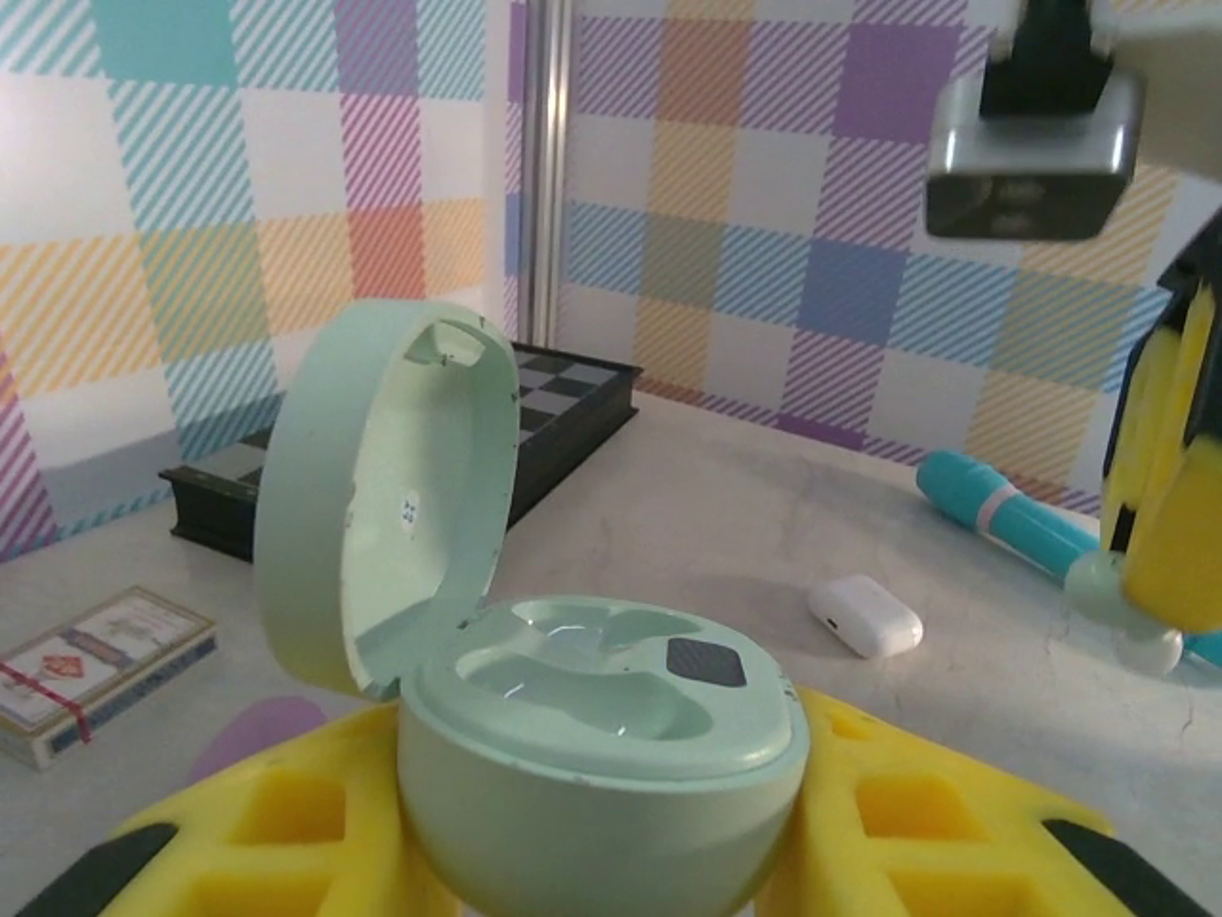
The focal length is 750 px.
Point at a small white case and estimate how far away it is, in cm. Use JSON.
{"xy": [863, 614], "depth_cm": 40.3}
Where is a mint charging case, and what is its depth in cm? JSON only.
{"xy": [592, 717], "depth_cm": 6.4}
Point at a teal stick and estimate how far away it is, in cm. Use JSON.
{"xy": [1003, 512], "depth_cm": 51.0}
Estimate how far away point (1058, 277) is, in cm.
60.8
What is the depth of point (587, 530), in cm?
50.6
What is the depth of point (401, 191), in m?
0.661
